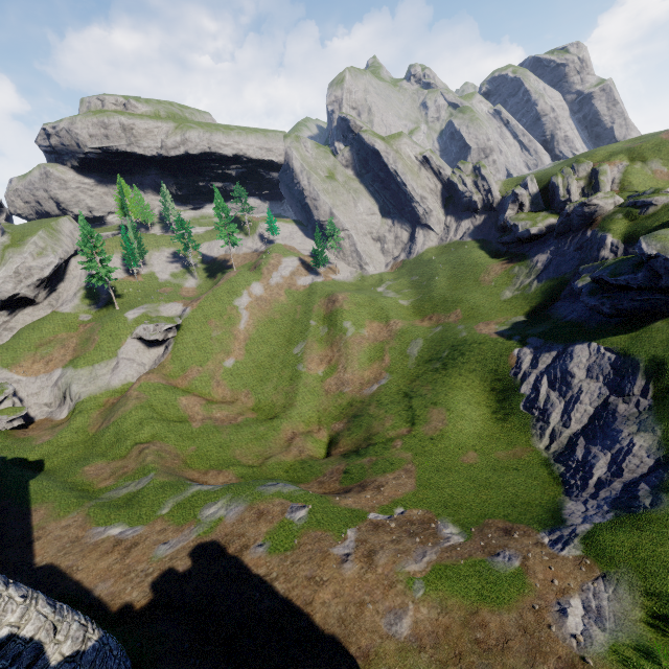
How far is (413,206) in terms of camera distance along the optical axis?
76.5m

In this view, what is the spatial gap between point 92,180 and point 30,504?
76290 millimetres

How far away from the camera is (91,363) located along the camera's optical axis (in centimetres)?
5053

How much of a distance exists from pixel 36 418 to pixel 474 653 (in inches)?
2273

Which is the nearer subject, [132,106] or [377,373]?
[377,373]

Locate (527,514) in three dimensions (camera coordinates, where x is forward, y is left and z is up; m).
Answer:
(23.16, -13.35, -12.48)

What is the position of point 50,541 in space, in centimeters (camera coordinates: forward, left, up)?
(2456, 2084, -1524)

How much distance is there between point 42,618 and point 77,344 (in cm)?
5372

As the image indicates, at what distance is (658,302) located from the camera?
31.2 metres

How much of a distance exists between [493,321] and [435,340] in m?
8.66

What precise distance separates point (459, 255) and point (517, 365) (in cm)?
3504

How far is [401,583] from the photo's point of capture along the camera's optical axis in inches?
712

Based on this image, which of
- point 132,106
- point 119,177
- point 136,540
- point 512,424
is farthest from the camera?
point 132,106

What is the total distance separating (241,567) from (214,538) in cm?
348

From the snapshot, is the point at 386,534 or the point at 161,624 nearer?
the point at 161,624

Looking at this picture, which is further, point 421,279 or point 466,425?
point 421,279

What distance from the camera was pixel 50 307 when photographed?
62.8m

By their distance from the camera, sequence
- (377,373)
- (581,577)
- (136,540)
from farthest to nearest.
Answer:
(377,373) > (136,540) > (581,577)

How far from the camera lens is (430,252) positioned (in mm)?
74062

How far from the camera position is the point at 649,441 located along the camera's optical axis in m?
24.0

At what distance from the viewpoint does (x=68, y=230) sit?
233ft

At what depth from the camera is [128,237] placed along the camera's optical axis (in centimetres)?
6662

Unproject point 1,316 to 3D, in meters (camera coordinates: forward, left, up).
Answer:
(58.91, 58.63, 3.22)
